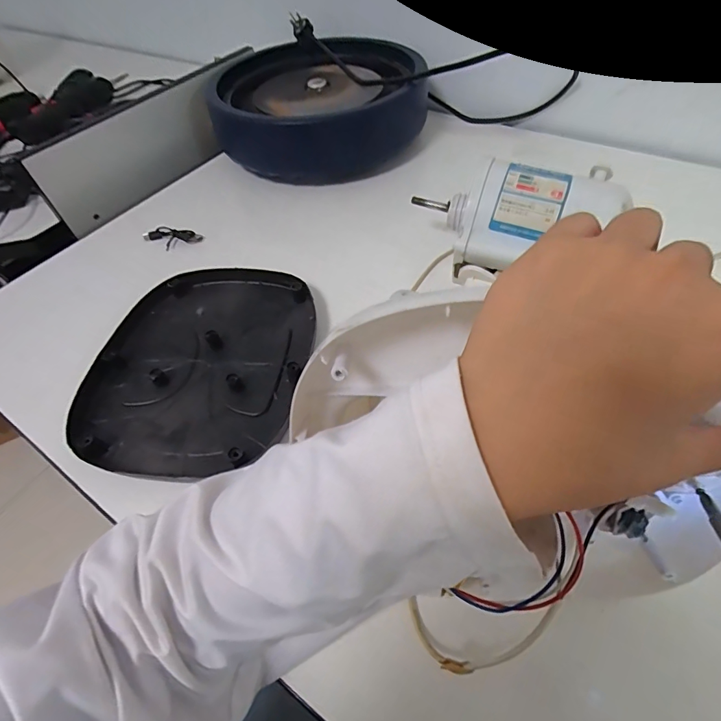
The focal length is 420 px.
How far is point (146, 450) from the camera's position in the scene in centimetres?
33.1

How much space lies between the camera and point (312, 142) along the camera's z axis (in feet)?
1.650

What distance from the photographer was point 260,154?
0.538 m

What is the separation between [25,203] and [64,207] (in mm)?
76

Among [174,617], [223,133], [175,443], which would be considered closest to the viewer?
[174,617]

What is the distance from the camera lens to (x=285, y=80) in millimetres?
600

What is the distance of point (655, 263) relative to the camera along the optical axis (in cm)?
12.5

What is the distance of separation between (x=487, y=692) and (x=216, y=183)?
62.6 centimetres

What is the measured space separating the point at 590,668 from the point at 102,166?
722 millimetres

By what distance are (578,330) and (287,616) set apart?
0.166 meters

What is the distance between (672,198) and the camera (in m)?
0.470

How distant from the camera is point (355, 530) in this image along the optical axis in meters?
0.137

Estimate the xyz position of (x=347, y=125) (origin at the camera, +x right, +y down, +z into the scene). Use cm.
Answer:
(-1.6, -27.4, 48.7)

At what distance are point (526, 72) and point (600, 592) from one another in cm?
67.5

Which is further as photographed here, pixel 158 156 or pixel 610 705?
pixel 158 156

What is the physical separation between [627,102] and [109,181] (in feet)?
2.288

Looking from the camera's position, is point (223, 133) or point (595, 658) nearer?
point (595, 658)

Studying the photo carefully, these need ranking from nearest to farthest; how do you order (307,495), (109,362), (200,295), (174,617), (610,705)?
(307,495)
(174,617)
(610,705)
(109,362)
(200,295)

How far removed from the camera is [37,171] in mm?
491

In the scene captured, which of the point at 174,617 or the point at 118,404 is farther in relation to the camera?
the point at 118,404

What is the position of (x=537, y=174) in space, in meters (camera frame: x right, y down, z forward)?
(0.151, -0.159, 0.356)

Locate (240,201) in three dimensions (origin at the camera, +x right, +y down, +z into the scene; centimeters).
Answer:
(-17.0, -22.4, 59.0)

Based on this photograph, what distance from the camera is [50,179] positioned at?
50.4cm
